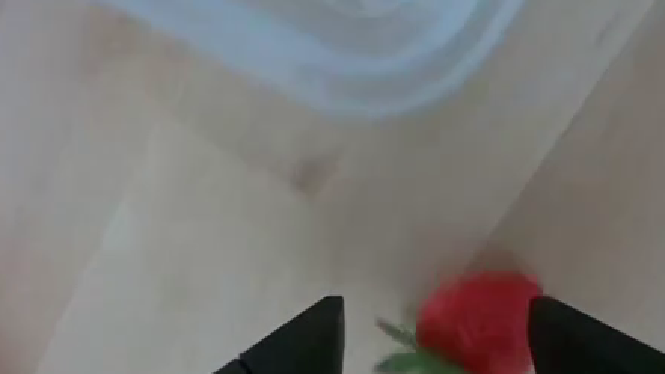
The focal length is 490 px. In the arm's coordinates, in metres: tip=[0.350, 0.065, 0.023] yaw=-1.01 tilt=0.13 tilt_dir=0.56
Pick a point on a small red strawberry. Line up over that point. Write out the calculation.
Small red strawberry: pixel (463, 359)
Where the gripper would land: (432, 282)
Gap right in the picture ≈ 0.009 m
Gap up in the picture ≈ -0.020 m
Picture right, in the arm's axes = (cos(yaw), sin(yaw)) = (cos(-1.01), sin(-1.01)) = (0.532, -0.847)
Picture up, in the arm's axes = (-sin(yaw), cos(yaw)) = (0.847, 0.532)
Move = gap right × picture right + gap up × picture up = 0.009 × (0.532, -0.847) + (-0.020) × (0.847, 0.532) = (-0.012, -0.018) m
New position = tip + move = (0.350, 0.065) + (-0.012, -0.018) = (0.338, 0.047) m
Distance to move = √((-0.012)² + (-0.018)²) = 0.022 m
Lined up before moving (within 0.02 m)? 0.022 ≥ 0.02, so no
